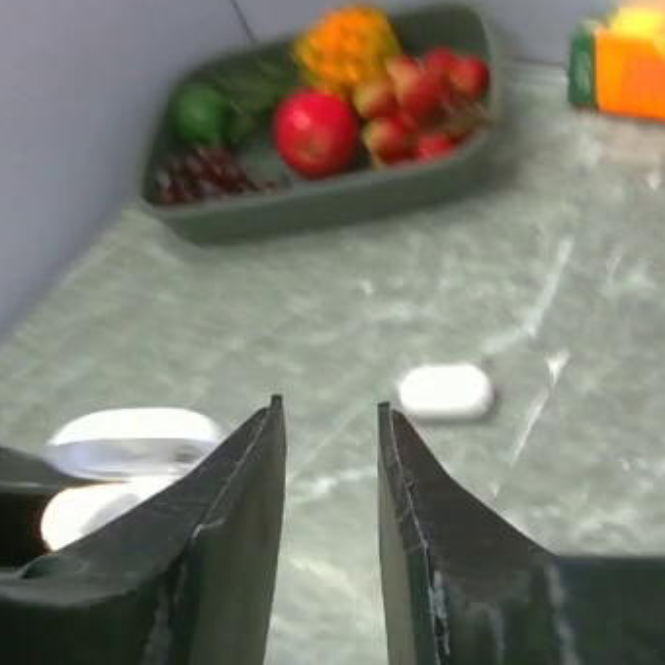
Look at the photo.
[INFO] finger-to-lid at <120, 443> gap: 9.3 cm.
